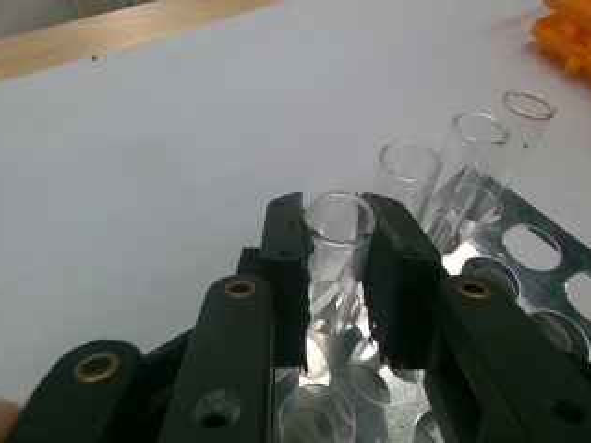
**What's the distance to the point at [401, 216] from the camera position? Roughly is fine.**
The z-distance from the camera to the point at [401, 216] is 4 inches.

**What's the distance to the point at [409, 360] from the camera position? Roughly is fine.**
The z-distance from the camera to the point at [409, 360] is 3 inches.

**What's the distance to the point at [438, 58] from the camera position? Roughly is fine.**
The z-distance from the camera to the point at [438, 58] is 13 inches.

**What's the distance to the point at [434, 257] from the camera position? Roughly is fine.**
The z-distance from the camera to the point at [434, 257] is 3 inches.

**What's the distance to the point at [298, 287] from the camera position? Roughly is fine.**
The z-distance from the camera to the point at [298, 287] is 3 inches.

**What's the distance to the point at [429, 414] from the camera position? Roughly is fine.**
The z-distance from the camera to the point at [429, 414] is 4 inches.

